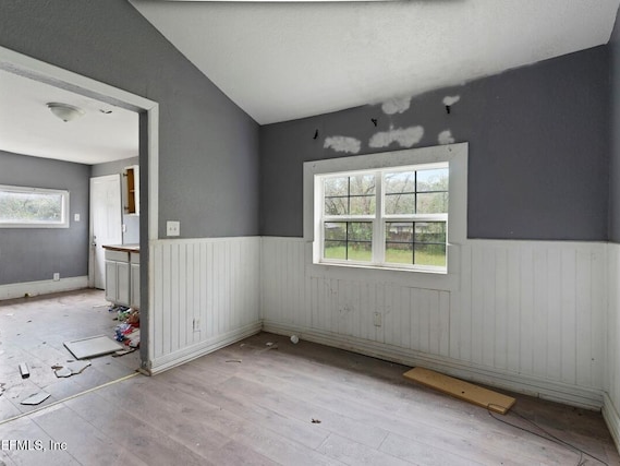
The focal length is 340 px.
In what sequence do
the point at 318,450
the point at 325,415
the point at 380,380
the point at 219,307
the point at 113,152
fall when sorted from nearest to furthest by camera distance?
1. the point at 318,450
2. the point at 325,415
3. the point at 380,380
4. the point at 219,307
5. the point at 113,152

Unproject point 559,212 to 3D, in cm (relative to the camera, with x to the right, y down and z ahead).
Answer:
(181, -15, 255)

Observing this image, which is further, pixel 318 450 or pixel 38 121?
pixel 38 121

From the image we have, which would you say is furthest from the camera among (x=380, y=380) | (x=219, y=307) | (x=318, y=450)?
(x=219, y=307)

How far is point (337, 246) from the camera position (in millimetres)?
3688

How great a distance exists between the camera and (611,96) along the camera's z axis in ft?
7.68

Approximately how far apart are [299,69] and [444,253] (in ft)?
6.84

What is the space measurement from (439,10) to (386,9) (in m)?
0.35

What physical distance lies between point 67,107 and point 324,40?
8.84ft

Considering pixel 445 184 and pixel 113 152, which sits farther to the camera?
pixel 113 152

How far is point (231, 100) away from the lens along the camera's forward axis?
362 centimetres

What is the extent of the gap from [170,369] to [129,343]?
852 millimetres

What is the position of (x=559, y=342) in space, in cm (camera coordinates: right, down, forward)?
(182, 79, 256)

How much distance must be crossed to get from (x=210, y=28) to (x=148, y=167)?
124cm

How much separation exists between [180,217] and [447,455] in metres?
2.65

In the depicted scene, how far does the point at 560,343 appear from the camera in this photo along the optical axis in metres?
2.55

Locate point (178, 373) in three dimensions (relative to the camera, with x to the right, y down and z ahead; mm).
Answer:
(-1125, 1197, 2841)

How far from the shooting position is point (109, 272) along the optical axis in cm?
472

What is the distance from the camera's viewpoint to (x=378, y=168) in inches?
130

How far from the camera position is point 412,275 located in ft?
10.2

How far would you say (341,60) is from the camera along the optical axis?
285 centimetres

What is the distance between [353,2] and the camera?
2381 mm

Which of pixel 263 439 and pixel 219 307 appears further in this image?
pixel 219 307
